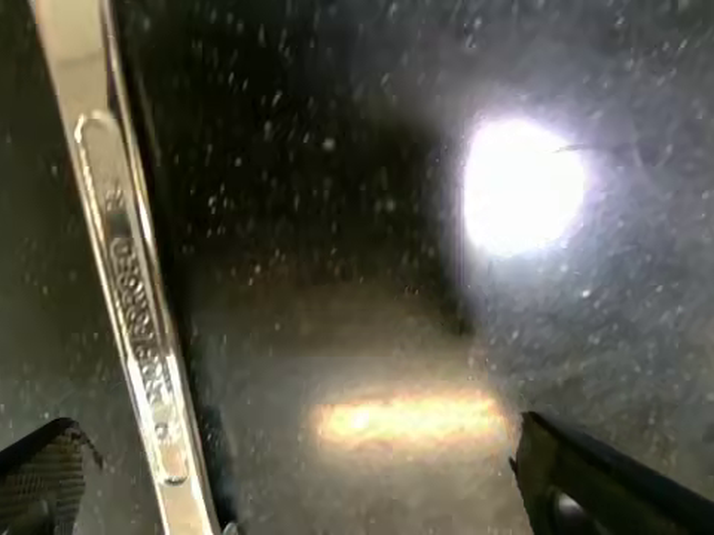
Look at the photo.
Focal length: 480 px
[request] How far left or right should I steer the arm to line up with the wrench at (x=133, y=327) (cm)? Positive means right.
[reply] -3.9
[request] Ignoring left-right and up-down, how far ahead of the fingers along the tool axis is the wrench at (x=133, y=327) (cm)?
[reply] 2.6
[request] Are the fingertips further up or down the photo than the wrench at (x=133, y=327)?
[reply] down
